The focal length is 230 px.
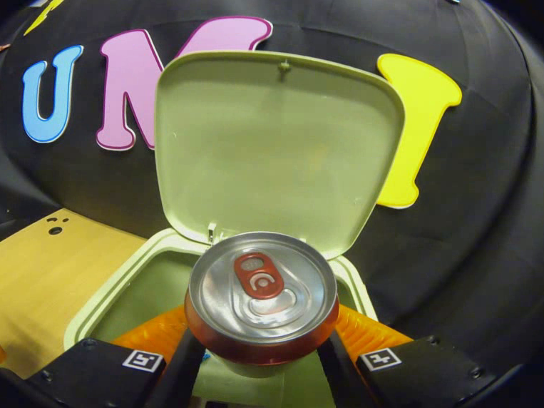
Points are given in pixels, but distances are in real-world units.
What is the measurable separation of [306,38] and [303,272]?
366 mm

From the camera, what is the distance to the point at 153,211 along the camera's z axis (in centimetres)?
51.1

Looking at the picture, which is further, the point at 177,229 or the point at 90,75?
the point at 90,75

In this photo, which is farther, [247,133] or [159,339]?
[247,133]

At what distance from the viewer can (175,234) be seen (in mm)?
225

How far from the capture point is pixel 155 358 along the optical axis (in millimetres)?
59

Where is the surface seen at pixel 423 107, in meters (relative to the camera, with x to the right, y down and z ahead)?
(0.250, -0.179, 0.284)

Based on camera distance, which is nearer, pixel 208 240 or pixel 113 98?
pixel 208 240

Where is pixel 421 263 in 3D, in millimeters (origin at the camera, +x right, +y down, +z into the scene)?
(373, 164, 463)

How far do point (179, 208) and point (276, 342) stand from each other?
0.564 ft

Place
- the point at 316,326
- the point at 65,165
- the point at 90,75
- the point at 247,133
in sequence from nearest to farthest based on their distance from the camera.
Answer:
1. the point at 316,326
2. the point at 247,133
3. the point at 90,75
4. the point at 65,165

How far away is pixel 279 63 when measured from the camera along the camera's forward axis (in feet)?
0.419

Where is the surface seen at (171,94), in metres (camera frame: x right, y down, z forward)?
(-0.074, -0.094, 0.143)

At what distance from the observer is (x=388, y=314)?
1.903 ft

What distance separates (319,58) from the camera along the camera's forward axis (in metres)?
0.279

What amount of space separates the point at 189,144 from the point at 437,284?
2.242 ft

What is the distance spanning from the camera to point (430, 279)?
1.579ft

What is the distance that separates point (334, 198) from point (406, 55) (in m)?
0.314

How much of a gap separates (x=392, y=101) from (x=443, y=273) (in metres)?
0.578

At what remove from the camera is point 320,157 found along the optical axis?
0.167 metres

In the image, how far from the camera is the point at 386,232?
0.434 m

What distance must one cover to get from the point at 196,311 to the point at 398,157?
389 mm

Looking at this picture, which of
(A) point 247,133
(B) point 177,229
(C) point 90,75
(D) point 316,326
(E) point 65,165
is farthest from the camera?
(E) point 65,165
